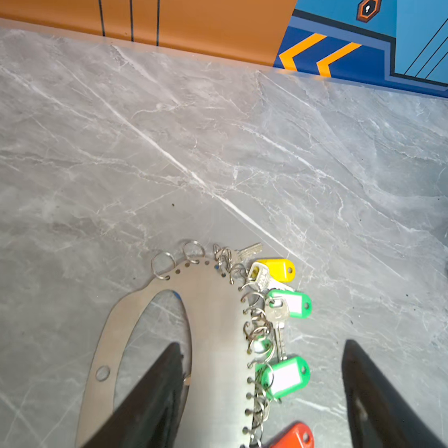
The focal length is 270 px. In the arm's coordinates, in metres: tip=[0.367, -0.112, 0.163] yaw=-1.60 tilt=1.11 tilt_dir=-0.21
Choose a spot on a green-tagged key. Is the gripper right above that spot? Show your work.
Green-tagged key: pixel (292, 370)
Where the gripper would land: (195, 384)
Offset right in the image ≈ 0.082 m
Offset up in the image ≈ 0.010 m
Image right, in the arm's axes = (cos(yaw), sin(yaw)) = (cos(-1.60), sin(-1.60)) = (-0.029, -1.000)
Image up, in the arm's axes = (-sin(yaw), cos(yaw)) = (1.000, -0.029)
Move = offset right × image right + offset up × image up = 0.082 × (-0.029, -1.000) + 0.010 × (1.000, -0.029) = (0.008, -0.082) m
Target = tip + move = (0.367, -0.112) + (0.008, -0.082) = (0.375, -0.194) m
Distance to move = √(0.008² + (-0.082)²) = 0.082 m
Lined up (within 0.02 m)? 0.082 ≥ 0.02, so no
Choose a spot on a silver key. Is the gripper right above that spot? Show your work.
Silver key: pixel (277, 313)
Where the gripper would land: (195, 384)
Offset right in the image ≈ 0.068 m
Offset up in the image ≈ 0.054 m
Image right, in the arm's axes = (cos(yaw), sin(yaw)) = (cos(-1.60), sin(-1.60)) = (-0.029, -1.000)
Image up, in the arm's axes = (-sin(yaw), cos(yaw)) = (1.000, -0.029)
Move = offset right × image right + offset up × image up = 0.068 × (-0.029, -1.000) + 0.054 × (1.000, -0.029) = (0.052, -0.070) m
Target = tip + move = (0.367, -0.112) + (0.052, -0.070) = (0.419, -0.182) m
Distance to move = √(0.052² + (-0.070)²) = 0.087 m
Lined up (within 0.02 m)? 0.087 ≥ 0.02, so no
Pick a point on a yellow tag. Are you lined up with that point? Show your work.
Yellow tag: pixel (282, 268)
Where the gripper would land: (195, 384)
Offset right in the image ≈ 0.074 m
Offset up in the image ≈ 0.096 m
Image right, in the arm's axes = (cos(yaw), sin(yaw)) = (cos(-1.60), sin(-1.60)) = (-0.029, -1.000)
Image up, in the arm's axes = (-sin(yaw), cos(yaw)) = (1.000, -0.029)
Move = offset right × image right + offset up × image up = 0.074 × (-0.029, -1.000) + 0.096 × (1.000, -0.029) = (0.094, -0.077) m
Target = tip + move = (0.367, -0.112) + (0.094, -0.077) = (0.461, -0.189) m
Distance to move = √(0.094² + (-0.077)²) = 0.122 m
Lined up (within 0.02 m)? 0.122 ≥ 0.02, so no
